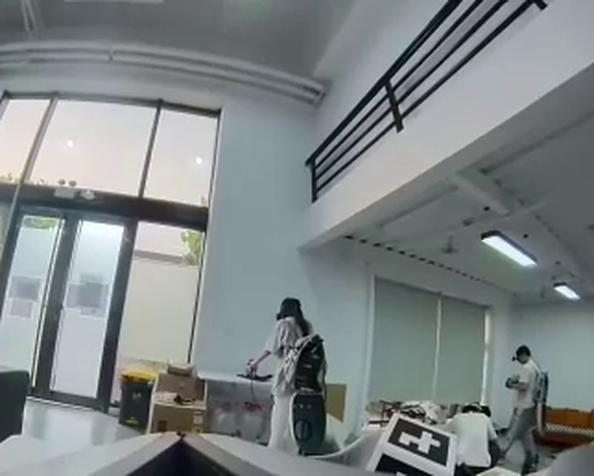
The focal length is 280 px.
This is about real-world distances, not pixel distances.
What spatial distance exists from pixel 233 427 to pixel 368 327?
242.9 cm

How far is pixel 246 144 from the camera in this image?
4.049 meters

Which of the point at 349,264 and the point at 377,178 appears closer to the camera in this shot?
the point at 377,178

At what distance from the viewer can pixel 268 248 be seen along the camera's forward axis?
3651mm

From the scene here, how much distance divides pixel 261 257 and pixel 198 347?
137.2 centimetres

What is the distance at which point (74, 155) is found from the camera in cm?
309.6

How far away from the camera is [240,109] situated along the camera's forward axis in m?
4.239

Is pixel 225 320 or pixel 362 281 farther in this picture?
pixel 362 281

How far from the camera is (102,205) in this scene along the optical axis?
9.833ft

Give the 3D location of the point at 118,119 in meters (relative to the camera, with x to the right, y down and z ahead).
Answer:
(-2.479, -1.956, 3.606)

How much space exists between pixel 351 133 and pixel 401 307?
2.618 m

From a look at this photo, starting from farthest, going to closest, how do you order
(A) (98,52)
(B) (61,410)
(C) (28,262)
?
1. (A) (98,52)
2. (C) (28,262)
3. (B) (61,410)

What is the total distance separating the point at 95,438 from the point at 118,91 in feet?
15.609

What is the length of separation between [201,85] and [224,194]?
1.923 m

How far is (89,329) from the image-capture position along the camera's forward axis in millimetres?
2493

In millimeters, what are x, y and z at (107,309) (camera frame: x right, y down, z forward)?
(-2169, 789, 2674)

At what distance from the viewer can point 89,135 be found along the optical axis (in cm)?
330.3

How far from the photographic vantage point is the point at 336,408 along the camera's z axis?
3.350 m

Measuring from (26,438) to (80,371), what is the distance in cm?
288.2

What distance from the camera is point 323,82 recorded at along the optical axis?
446.4cm

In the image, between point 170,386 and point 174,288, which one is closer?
point 170,386

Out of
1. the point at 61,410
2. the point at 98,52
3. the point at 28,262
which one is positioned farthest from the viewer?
the point at 98,52

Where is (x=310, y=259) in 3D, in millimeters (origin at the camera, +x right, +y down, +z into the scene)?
(187, 277, 3889)
